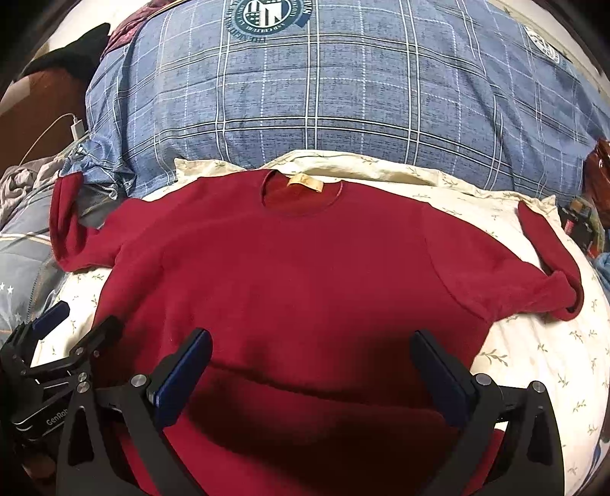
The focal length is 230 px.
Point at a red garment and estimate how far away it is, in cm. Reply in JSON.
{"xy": [310, 292], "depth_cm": 17.1}
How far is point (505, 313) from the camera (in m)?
0.115
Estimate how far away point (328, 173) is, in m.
0.320
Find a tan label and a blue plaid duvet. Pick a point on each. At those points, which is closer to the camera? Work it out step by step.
Tan label: at (299, 178), depth ≈ 29.6 cm
Blue plaid duvet: at (445, 85), depth ≈ 23.9 cm
Depths: 23.9 < 29.6
Answer: blue plaid duvet
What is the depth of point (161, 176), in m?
0.391
